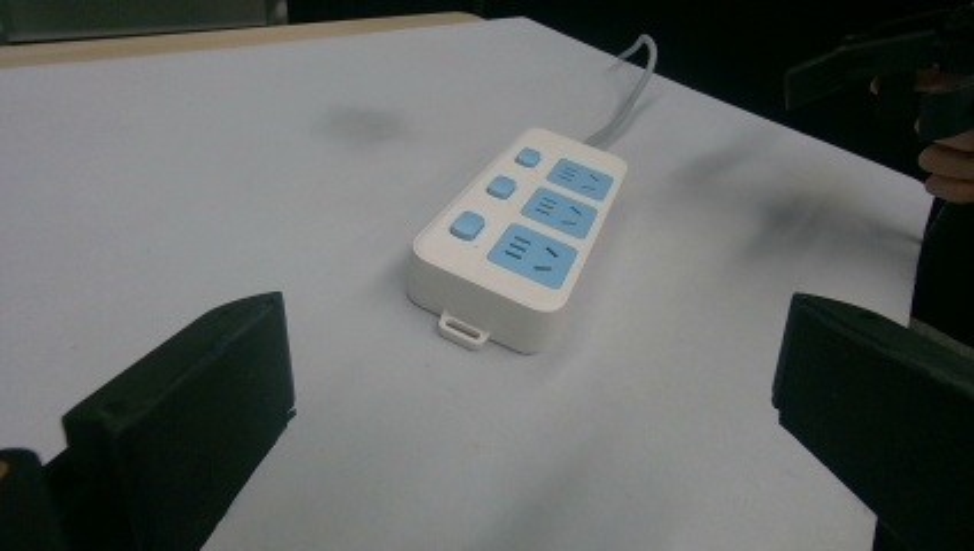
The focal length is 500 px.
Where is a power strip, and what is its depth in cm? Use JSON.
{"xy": [501, 249], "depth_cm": 22.2}
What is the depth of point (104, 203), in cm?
23.9
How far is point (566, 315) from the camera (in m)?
0.241
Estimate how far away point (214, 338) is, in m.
0.069
